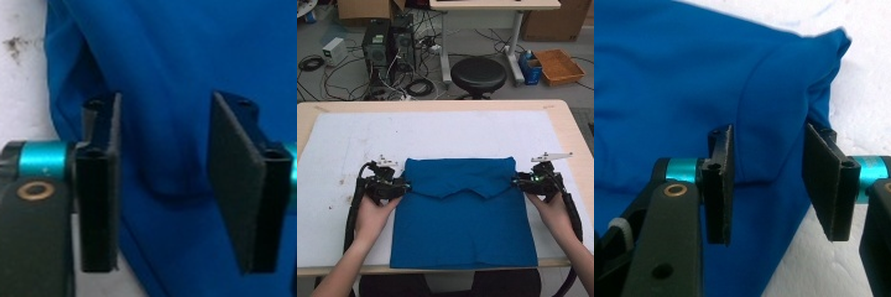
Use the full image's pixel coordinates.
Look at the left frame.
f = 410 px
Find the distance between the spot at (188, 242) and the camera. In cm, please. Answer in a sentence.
That's 9.9 centimeters.
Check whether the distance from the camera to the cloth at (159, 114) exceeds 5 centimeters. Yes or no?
yes
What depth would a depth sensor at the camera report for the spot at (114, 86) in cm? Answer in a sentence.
It's roughly 10.2 centimeters from the lens.
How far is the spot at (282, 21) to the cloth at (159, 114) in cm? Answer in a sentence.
My estimate is 5.9 centimeters.
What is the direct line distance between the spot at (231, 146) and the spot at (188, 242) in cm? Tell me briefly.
Estimated: 2.7 centimeters.
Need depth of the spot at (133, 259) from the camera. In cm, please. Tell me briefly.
9.5 centimeters.
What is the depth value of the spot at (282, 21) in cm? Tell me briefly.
About 13.0 centimeters from the camera.
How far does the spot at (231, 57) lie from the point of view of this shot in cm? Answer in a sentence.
That's 11.8 centimeters.
